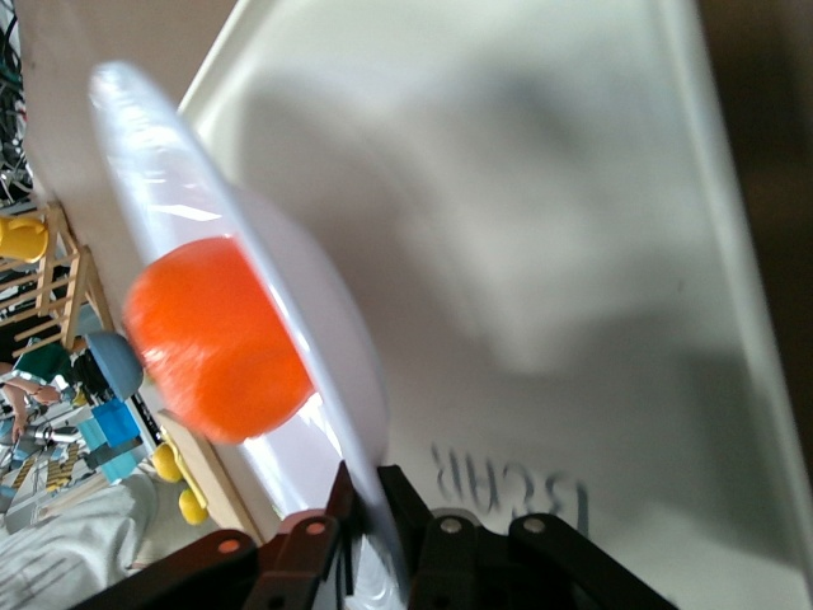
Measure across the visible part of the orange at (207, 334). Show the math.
Real size ≈ 6.5 cm
Edge pixels: (165, 256), (261, 432)
Size in the image = √((261 - 165)² + (432 - 256)²) = 200 px
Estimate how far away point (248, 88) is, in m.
0.206
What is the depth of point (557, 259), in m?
0.126
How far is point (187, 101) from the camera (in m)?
0.239
